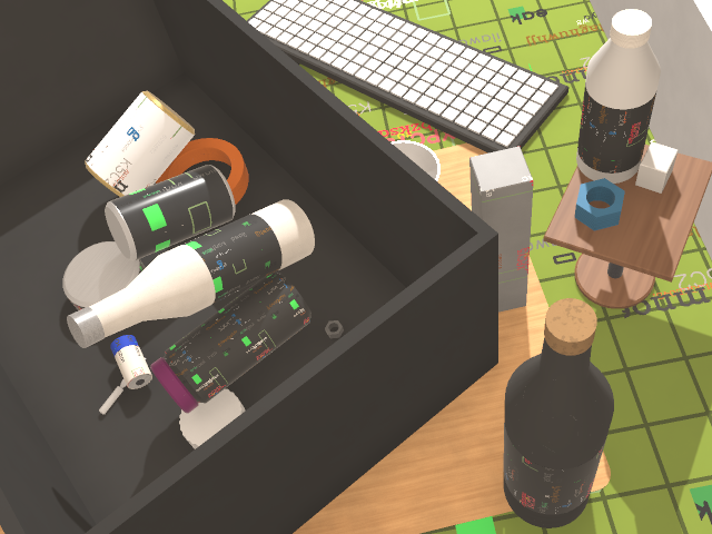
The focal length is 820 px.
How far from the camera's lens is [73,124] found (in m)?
1.042

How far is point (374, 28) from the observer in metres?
1.075

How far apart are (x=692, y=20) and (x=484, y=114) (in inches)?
9.59

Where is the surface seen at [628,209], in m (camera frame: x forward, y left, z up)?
(0.727, -0.243, 0.051)

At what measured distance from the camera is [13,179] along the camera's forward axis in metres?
1.034

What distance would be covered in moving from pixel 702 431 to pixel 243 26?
57.5 centimetres

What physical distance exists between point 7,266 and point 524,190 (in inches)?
24.15

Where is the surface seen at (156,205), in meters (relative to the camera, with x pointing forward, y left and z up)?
(0.844, 0.204, 0.063)

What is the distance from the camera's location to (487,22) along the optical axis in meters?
1.076

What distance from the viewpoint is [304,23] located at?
43.28 inches

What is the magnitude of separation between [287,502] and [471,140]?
18.71 inches

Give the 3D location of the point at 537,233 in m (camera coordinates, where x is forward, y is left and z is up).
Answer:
(0.883, -0.197, 0.037)

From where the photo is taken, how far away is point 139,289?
0.699 m

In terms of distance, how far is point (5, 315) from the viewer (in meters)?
0.920

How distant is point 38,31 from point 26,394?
405 millimetres

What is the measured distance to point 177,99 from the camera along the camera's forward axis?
1.073m

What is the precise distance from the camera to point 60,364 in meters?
0.874

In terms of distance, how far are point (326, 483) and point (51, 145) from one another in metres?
0.590
